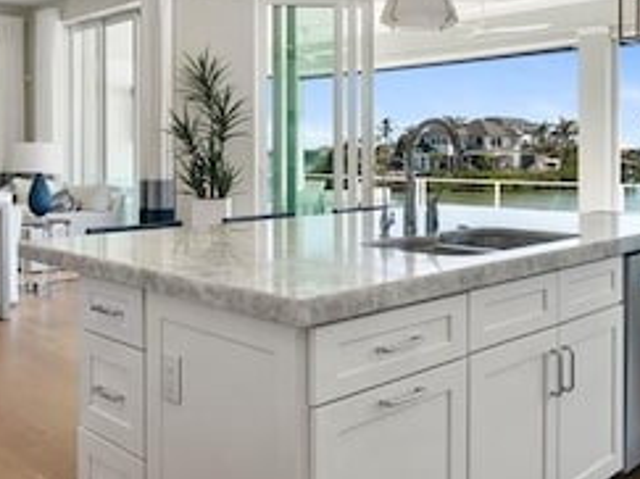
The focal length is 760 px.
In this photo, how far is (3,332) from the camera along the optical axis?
5112 millimetres

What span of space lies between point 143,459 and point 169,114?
217 inches

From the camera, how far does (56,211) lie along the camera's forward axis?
758 centimetres

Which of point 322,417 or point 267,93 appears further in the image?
point 267,93

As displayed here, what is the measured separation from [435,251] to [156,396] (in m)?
0.85

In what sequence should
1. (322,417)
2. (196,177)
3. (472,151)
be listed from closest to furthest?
(322,417) < (472,151) < (196,177)

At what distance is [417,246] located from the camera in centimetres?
232

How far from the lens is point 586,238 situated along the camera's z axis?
7.67 feet

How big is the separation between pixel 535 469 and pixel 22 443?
6.81 feet

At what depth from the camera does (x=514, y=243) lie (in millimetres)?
2524

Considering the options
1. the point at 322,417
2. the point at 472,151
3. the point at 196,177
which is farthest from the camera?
the point at 196,177

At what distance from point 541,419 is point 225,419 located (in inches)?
36.2

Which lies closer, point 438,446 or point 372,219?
point 438,446

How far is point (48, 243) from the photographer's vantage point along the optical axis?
85.6 inches

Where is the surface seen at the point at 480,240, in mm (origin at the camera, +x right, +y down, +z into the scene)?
(557, -3, 2589)

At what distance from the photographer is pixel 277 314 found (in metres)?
1.49

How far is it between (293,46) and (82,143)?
128 inches

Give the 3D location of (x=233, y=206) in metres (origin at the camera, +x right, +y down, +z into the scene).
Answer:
(-0.76, -0.33, 7.05)

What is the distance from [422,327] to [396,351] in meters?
0.10

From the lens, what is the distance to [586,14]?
722 centimetres

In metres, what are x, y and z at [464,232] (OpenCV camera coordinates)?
(0.51, -0.03, 2.64)

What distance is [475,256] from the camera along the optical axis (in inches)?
78.3
